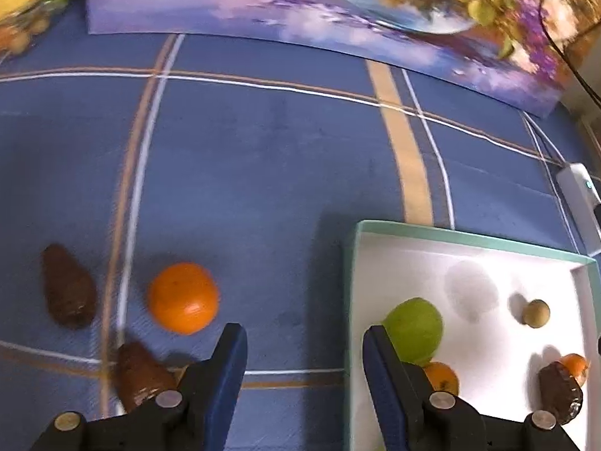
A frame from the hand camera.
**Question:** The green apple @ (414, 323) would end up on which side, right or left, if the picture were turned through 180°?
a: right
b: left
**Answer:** b

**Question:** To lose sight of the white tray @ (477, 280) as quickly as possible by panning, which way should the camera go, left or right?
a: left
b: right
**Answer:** a

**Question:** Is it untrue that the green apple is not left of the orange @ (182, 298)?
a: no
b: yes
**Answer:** a

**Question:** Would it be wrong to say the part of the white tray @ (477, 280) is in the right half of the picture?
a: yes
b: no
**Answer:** b

